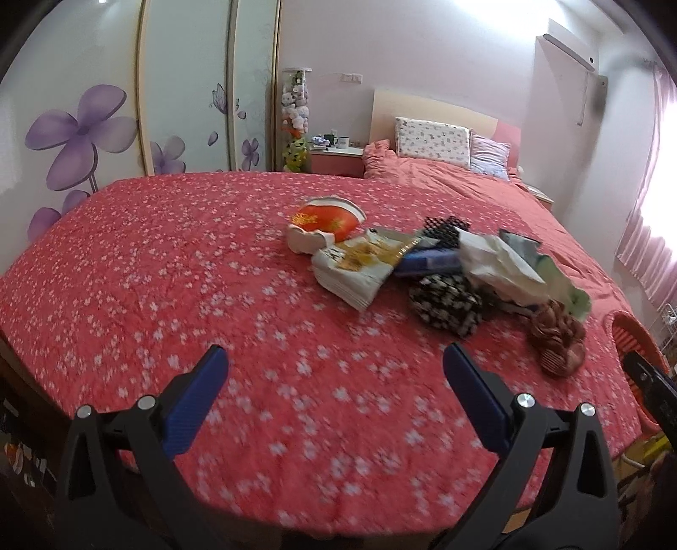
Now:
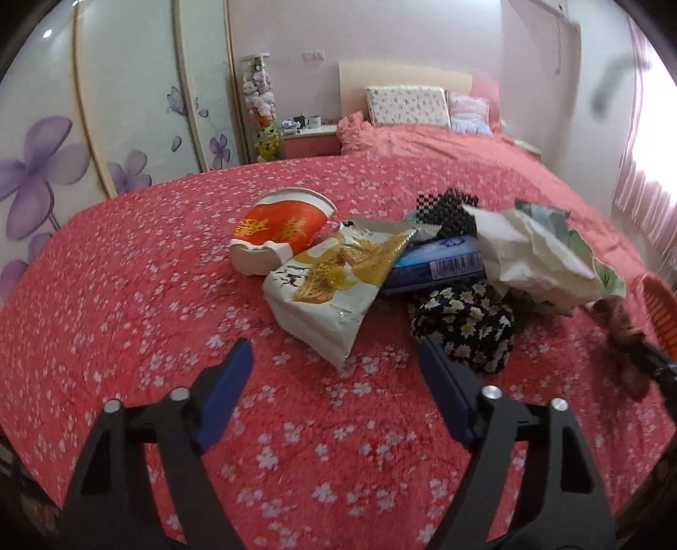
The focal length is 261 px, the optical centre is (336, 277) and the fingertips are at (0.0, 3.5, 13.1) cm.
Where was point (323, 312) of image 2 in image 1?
[356, 276]
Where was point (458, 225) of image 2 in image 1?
[451, 242]
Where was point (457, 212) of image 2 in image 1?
[452, 233]
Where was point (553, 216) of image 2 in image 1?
[525, 242]
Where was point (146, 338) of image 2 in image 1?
[207, 283]
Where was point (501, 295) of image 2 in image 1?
[474, 287]
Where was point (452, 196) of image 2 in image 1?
[451, 222]
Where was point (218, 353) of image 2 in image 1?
[271, 299]
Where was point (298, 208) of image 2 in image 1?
[340, 212]
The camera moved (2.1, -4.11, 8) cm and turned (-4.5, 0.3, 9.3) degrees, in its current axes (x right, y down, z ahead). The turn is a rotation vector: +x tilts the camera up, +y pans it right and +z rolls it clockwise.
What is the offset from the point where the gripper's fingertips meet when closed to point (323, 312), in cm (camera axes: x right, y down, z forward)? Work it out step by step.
Match in image 1: (356, 276)
Lens distortion: small
Corrected for the turn = (356, 276) rotated by (4.5, -0.3, -9.3) degrees = (353, 252)
Disparity in y = 252 - 312 = -60 px
Pixels from centre = 252 - 277 = -25 px
Depth = (focal length · move down - pixels from centre · move ahead) / disparity = (261 · (-4.11) - (-25) · 8) / (-60) = (-1072.71 - (-200)) / (-60) = -872.71 / (-60) = 14.5 cm
Right of the camera = (x - centre x) · depth / focal length = (323 - 336) · 14.5 / 261 = -0.7 cm
Down from the camera = (y - centre y) · depth / focal length = (312 - 277) · 14.5 / 261 = 1.9 cm
From the fingertips = (right, down, depth) - fingertips = (-0.7, 1.9, 14.5) - (0.0, 3.5, 13.1) = (-0.7, -1.6, 1.4) cm
Between the fingers? no
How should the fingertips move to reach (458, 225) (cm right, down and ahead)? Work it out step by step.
Match in image 1: (451, 242)
Lens distortion: small
Corrected for the turn = (451, 242) rotated by (4.5, -0.3, -9.3) degrees = (442, 203)
Disparity in y = 203 - 225 = -22 px
Pixels from centre = 203 - 277 = -74 px
Depth = (focal length · move down - pixels from centre · move ahead) / disparity = (261 · (-4.11) - (-74) · 8) / (-22) = (-1072.71 - (-592)) / (-22) = -480.71 / (-22) = 21.9 cm
Right of the camera ≈ 11.2 cm
Down from the camera ≈ -4.8 cm
From the fingertips = (right, down, depth) - fingertips = (11.2, -4.8, 21.9) - (0.0, 3.5, 13.1) = (11.2, -8.3, 8.8) cm
Between the fingers? no
